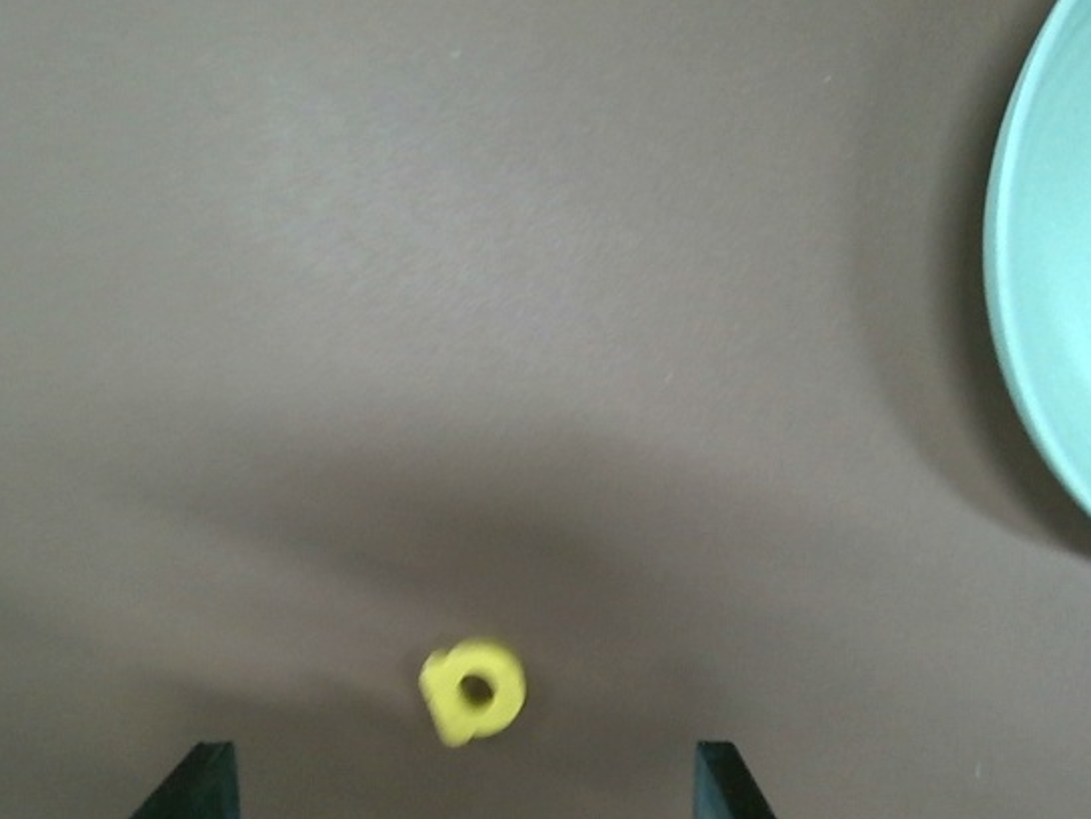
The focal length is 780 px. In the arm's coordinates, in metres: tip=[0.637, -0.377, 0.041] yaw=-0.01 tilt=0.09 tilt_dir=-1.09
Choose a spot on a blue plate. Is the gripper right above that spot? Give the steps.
Blue plate: pixel (1067, 205)
Spot straight below the gripper: (470, 662)
Offset right in the picture ≈ 0.161 m
Offset up in the picture ≈ 0.119 m
Picture right, in the arm's axes = (cos(yaw), sin(yaw)) = (cos(-0.01), sin(-0.01)) = (1.000, -0.010)
Picture up, in the arm's axes = (-sin(yaw), cos(yaw)) = (0.010, 1.000)
Move = offset right * picture right + offset up * picture up = 0.161 * (1.000, -0.010) + 0.119 * (0.010, 1.000) = (0.162, 0.117) m
New position = tip + move = (0.637, -0.377) + (0.162, 0.117) = (0.799, -0.260) m
Distance to move = sqrt(0.162^2 + 0.117^2) = 0.200 m
Lined up (within 0.02 m)? 0.200 >= 0.02, so no
